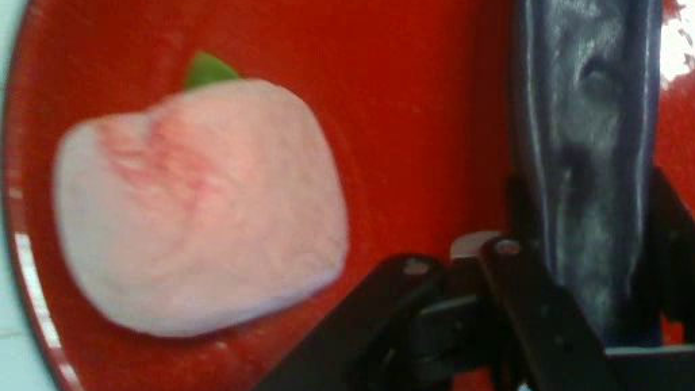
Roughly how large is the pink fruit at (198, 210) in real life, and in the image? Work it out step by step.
True span ≈ 6.9 cm
Edge pixels: (62, 251), (336, 170)
Span in the image = √((336 - 62)² + (251 - 170)²) = 286 px
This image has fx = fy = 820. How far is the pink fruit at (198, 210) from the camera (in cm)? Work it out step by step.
Distance from the camera = focal length × true span / span in the image = 820 × 6.9 / 286 = 19.8 cm
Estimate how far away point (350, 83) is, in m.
0.251
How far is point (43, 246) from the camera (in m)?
0.219
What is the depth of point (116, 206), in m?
0.183
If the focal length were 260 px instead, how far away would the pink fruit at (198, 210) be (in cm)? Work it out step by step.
Distance from the camera = focal length × true span / span in the image = 260 × 6.9 / 286 = 6.3 cm
